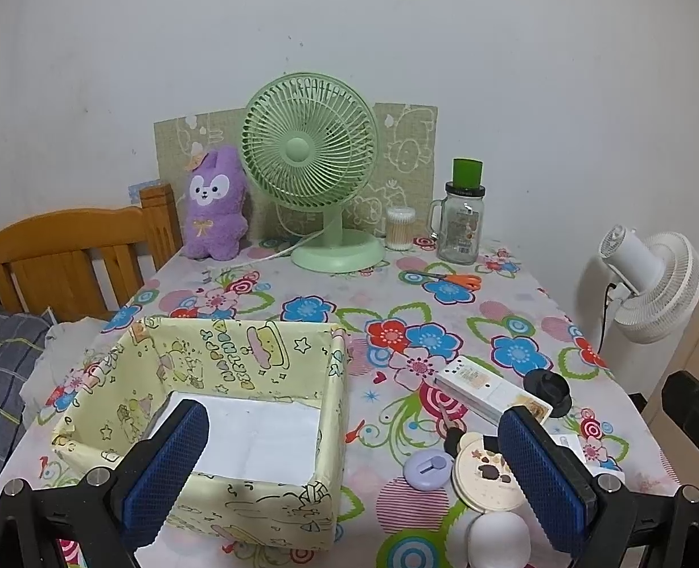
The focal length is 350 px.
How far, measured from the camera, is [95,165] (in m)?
0.658

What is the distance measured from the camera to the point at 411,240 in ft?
2.256

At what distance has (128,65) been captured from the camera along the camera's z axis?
1.827ft

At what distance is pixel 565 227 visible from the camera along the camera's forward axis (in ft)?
2.436

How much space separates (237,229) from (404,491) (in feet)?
1.831

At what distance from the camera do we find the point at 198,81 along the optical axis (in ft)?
1.958

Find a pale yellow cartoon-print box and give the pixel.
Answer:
(211, 407)

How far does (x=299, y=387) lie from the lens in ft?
1.022

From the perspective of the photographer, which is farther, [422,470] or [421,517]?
[422,470]

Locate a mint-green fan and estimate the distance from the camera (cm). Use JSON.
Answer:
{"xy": [311, 156], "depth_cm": 47.2}

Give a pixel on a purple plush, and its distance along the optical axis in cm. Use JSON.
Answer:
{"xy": [215, 205], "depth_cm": 62.5}

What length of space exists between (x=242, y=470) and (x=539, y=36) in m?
0.910

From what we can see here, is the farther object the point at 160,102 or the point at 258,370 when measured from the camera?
the point at 160,102

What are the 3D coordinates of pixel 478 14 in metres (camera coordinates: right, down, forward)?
(0.264, -0.565, 0.531)

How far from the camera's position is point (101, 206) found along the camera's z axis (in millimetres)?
706

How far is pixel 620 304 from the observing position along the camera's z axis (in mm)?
657

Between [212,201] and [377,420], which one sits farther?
[212,201]

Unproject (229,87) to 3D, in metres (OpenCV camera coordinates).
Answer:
(-0.245, -0.405, 0.609)

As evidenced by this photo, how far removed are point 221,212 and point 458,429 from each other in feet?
1.823

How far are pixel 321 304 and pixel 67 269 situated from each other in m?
0.782
